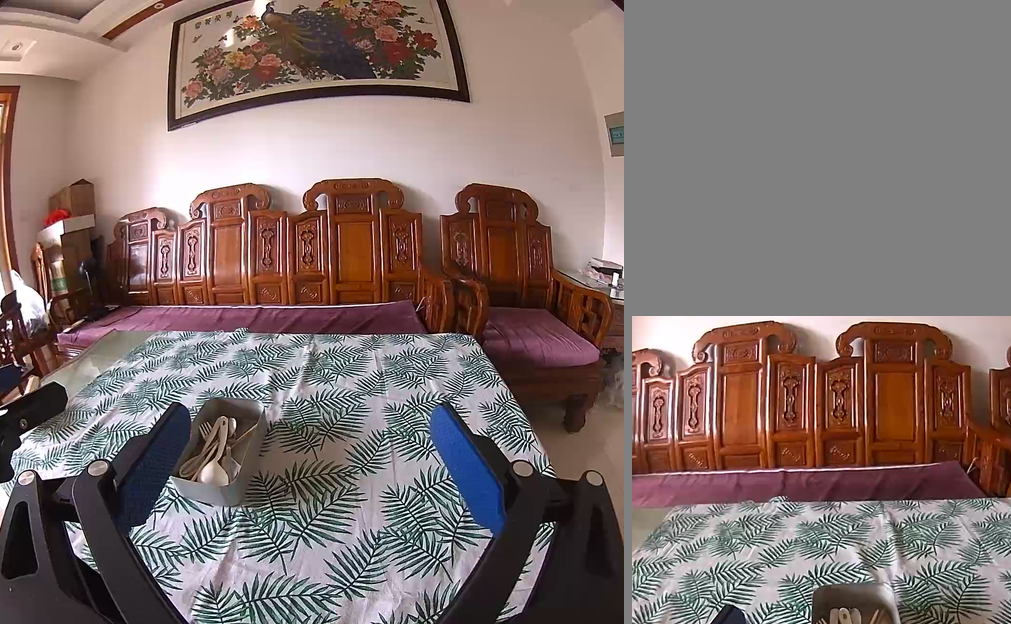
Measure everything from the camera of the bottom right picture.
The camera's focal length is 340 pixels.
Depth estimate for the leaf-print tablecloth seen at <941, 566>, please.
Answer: roughly 23.7 in
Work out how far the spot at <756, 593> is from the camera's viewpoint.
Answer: roughly 22.4 in
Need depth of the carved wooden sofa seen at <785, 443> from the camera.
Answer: roughly 60.6 in
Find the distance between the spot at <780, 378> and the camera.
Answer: roughly 59.6 in
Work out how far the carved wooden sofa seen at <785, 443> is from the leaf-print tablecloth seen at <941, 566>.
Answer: roughly 41.7 in
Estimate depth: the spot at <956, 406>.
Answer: roughly 56.5 in
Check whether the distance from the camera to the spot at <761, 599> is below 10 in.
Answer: no
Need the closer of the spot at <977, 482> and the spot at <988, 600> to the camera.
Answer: the spot at <988, 600>
